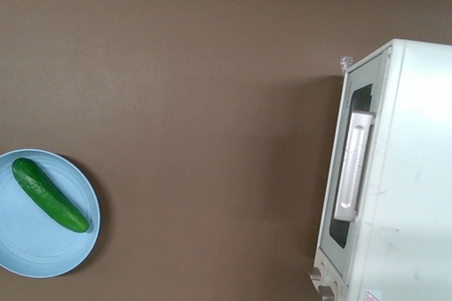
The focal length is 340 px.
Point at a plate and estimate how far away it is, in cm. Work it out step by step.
Location: (14, 232)
Opposite edges: (34, 149), (34, 277)
Size in the image = 277 − 149 = 128 px
Real size ≈ 22.4 cm
Depth = focal length × real size ÷ size in the image = 340 × 22.4 ÷ 128 = 59.5 cm
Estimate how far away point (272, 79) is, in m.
0.584
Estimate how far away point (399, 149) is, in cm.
38.9
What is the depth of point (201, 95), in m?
0.584
